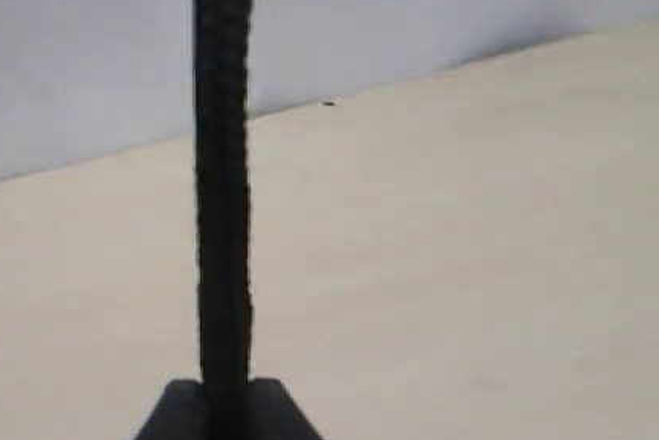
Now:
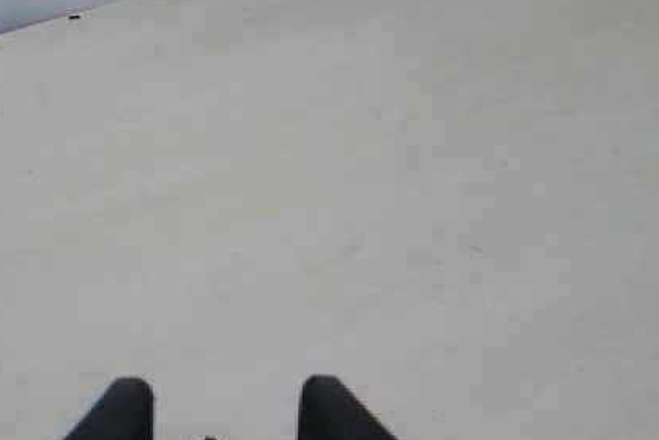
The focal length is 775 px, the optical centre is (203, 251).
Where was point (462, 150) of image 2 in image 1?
out of view
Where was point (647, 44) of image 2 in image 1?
out of view
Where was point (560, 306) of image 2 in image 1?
out of view
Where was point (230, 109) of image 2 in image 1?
[494, 202]
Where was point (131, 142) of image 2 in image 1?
[392, 228]
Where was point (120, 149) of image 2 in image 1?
[381, 233]
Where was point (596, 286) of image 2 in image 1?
out of view
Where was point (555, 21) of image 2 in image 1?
out of view
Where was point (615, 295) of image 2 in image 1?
out of view
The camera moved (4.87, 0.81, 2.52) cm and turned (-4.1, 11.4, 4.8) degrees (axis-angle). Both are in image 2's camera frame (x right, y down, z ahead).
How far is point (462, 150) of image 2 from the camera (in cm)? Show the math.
Same point in image 1: out of view, so can't triangulate
Depth by eye ≈ 34.7 cm
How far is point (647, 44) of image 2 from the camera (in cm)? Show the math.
Same point in image 1: out of view, so can't triangulate
Depth by eye ≈ 37.8 cm
